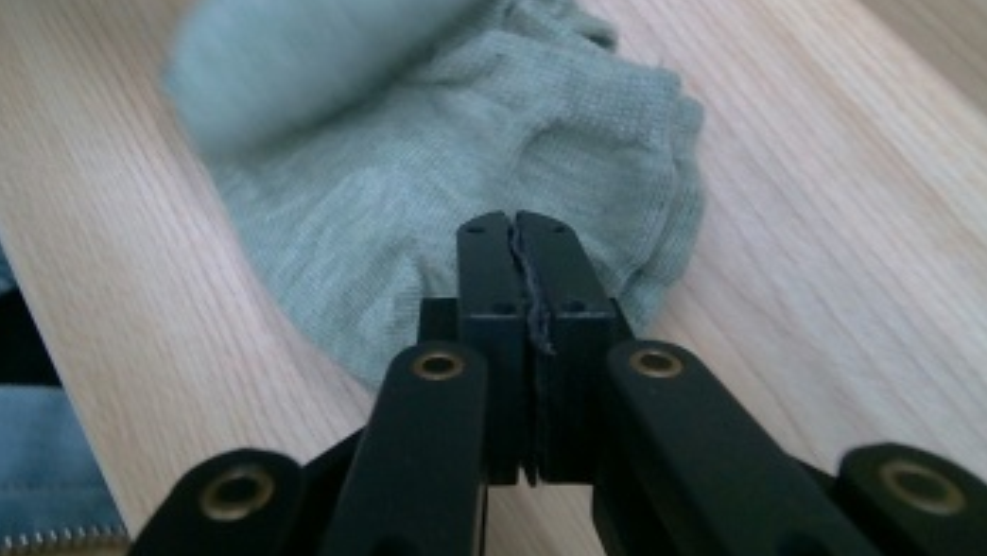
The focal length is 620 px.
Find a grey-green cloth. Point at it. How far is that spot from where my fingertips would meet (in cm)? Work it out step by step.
Where the fingertips would meet: pixel (507, 256), depth ≈ 11.2 cm
Grey-green cloth: pixel (406, 95), depth ≈ 11.1 cm
Ahead = object depth − fingertip depth = 11.1 − 11.2 = -0.1 cm
Right of the fingertips ≈ -1.8 cm
Down from the fingertips ≈ -2.9 cm
Straight-line distance = √(ahead² + right² + down²) = √((-0.1)² + (-1.8)² + (-2.9)²) = 3.4 cm
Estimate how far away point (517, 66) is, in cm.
10.7
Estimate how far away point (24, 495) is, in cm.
15.7
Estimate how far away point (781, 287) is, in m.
0.112
